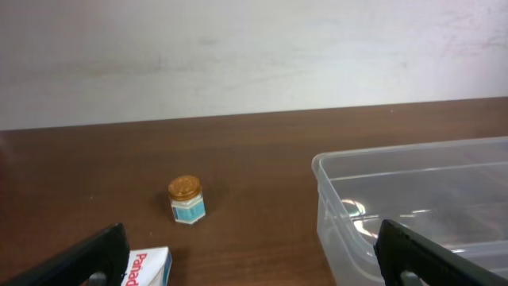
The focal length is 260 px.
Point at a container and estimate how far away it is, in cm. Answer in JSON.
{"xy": [186, 189], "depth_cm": 30.7}
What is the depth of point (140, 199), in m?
0.37
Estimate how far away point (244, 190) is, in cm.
38.0
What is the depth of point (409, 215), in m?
0.32
